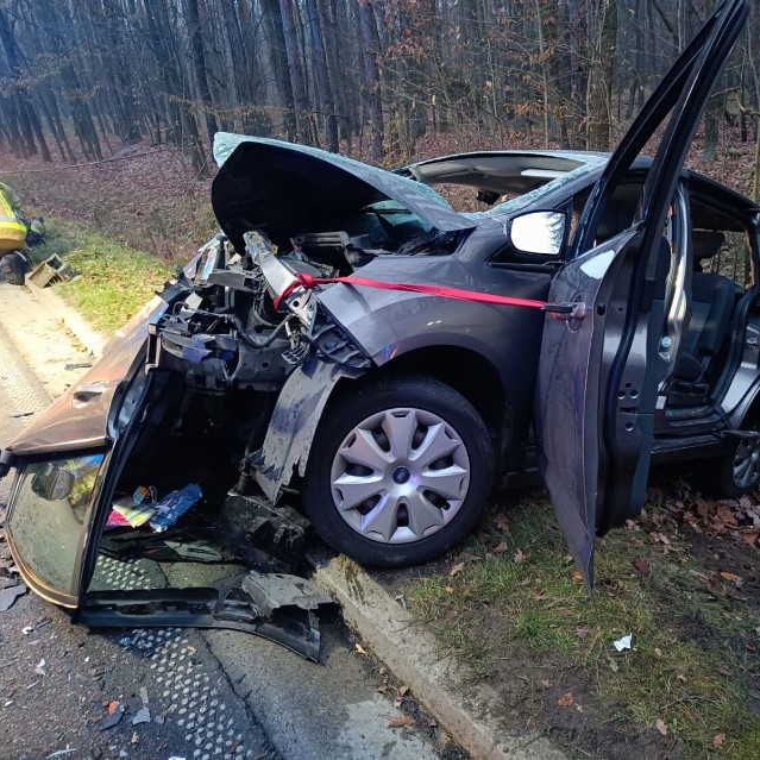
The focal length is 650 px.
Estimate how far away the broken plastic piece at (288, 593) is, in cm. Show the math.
Opposite edges: (241, 588), (331, 597)
Real span ≈ 39.4 cm
Span in pixels = √((331 − 241)² + (597 − 588)²) = 90 px
Distance from the camera = focal length × real span / span in pixels = 650 × 39.4 / 90 = 284.6 cm
